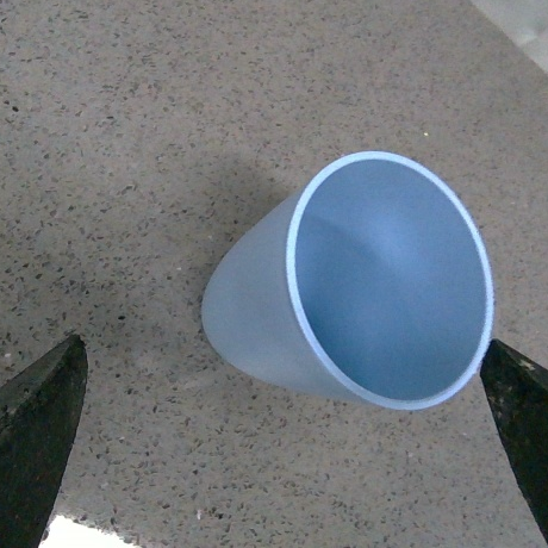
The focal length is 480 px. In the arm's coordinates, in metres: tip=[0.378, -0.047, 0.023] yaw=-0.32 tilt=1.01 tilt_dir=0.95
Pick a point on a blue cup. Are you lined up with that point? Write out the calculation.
Blue cup: pixel (353, 297)
Going straight down, the gripper lands at: (136, 415)
Error right in the picture ≈ 0.076 m
Error up in the picture ≈ 0.048 m
Picture right, in the arm's axes = (cos(yaw), sin(yaw)) = (cos(-0.32), sin(-0.32)) = (0.949, -0.315)
Picture up, in the arm's axes = (-sin(yaw), cos(yaw)) = (0.315, 0.949)
Move = error right × picture right + error up × picture up = 0.076 × (0.949, -0.315) + 0.048 × (0.315, 0.949) = (0.087, 0.022) m
Goal = tip + move = (0.378, -0.047) + (0.087, 0.022) = (0.465, -0.025) m
Distance to move = √(0.087² + 0.022²) = 0.090 m
Lined up (within 0.02 m)? 0.090 ≥ 0.02, so no
